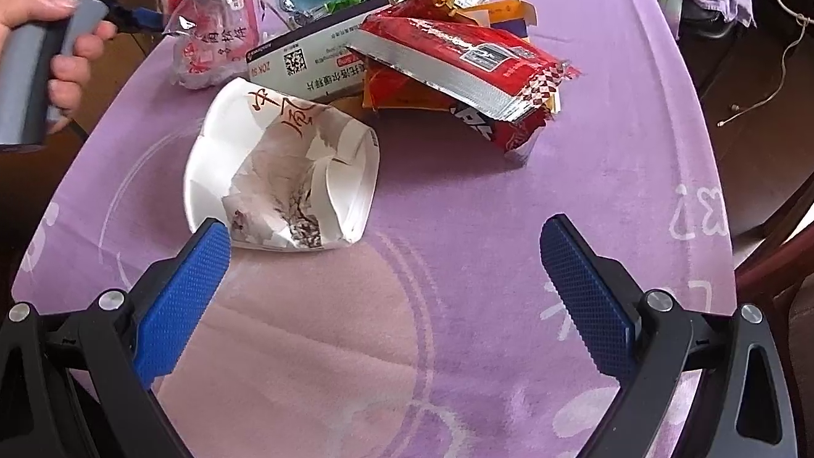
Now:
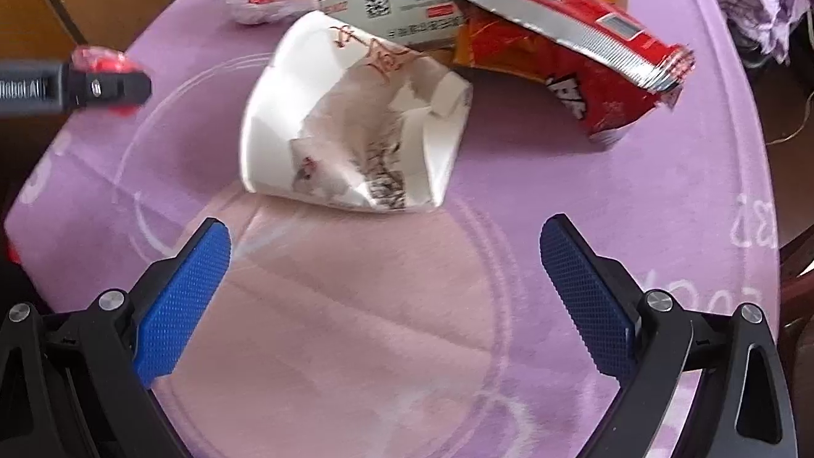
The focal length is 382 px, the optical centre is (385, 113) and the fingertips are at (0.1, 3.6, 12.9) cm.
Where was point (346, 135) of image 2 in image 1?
[269, 187]
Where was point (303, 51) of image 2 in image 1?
[227, 117]
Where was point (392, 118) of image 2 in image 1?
[307, 167]
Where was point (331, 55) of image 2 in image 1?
[251, 117]
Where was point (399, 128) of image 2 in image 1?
[310, 177]
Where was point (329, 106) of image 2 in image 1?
[254, 163]
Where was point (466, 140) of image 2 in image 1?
[382, 176]
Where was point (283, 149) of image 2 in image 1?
[218, 206]
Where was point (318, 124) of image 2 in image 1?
[244, 180]
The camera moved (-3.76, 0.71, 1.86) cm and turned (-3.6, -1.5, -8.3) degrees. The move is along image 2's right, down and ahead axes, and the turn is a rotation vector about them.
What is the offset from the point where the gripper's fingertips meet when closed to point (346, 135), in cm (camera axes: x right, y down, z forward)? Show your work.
Match in image 1: (269, 187)
Lens distortion: small
Without the rotation = (269, 187) rotated by (3.6, 1.5, 8.3) degrees = (273, 146)
Shift in x = 273 − 346 = -73 px
Pixels from centre = 273 − 385 = -112 px
Depth = (focal length × move right − pixels from centre × move ahead) / shift = (382 × (-3.76) − (-112) × 1.86) / (-73) = (-1436.32 − (-208.32)) / (-73) = -1228 / (-73) = 16.8 cm
Right of the camera = (x − centre x) × depth / focal length = (346 − 385) × 16.8 / 382 = -1.7 cm
Down from the camera = (y − centre y) × depth / focal length = (135 − 113) × 16.8 / 382 = 1.0 cm
From the fingertips = (right, down, depth) − fingertips = (-1.7, 1.0, 16.8) − (0.1, 3.6, 12.9) = (-1.8, -2.6, 3.9) cm
Between the fingers? no
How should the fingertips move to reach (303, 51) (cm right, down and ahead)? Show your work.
Match in image 1: (227, 117)
Lens distortion: too large to triangulate
Depth by eye ≈ 16.4 cm
Right of the camera = (x − centre x) × depth / focal length = (303 − 385) × 16.4 / 382 = -3.5 cm
Down from the camera = (y − centre y) × depth / focal length = (51 − 113) × 16.4 / 382 = -2.7 cm
From the fingertips = (right, down, depth) − fingertips = (-3.5, -2.7, 16.4) − (0.1, 3.6, 12.9) = (-3.6, -6.3, 3.5) cm
Between the fingers? no
